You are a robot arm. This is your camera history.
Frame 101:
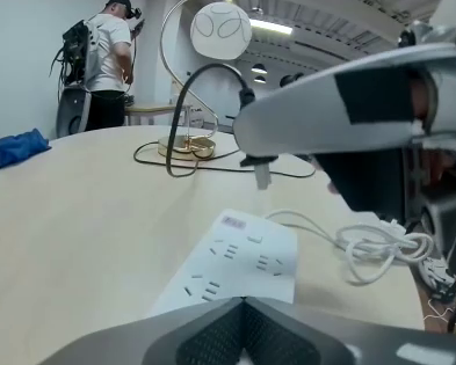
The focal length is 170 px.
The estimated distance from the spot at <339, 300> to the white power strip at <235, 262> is 0.110 meters.
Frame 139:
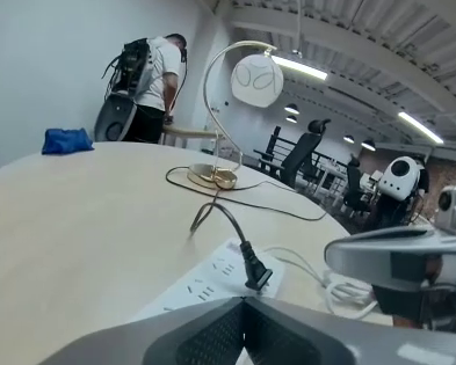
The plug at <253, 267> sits 0.144 meters from the camera.
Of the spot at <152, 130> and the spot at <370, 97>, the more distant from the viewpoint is the spot at <370, 97>.
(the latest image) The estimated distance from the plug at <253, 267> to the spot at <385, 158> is 5.515 meters.
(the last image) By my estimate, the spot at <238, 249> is 0.203 meters from the camera.
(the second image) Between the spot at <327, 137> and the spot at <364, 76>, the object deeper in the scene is the spot at <327, 137>.
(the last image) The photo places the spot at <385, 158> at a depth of 3.674 meters.
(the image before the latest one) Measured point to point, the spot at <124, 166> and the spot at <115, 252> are 0.224 meters apart.
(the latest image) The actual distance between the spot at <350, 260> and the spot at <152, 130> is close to 1.484 meters.
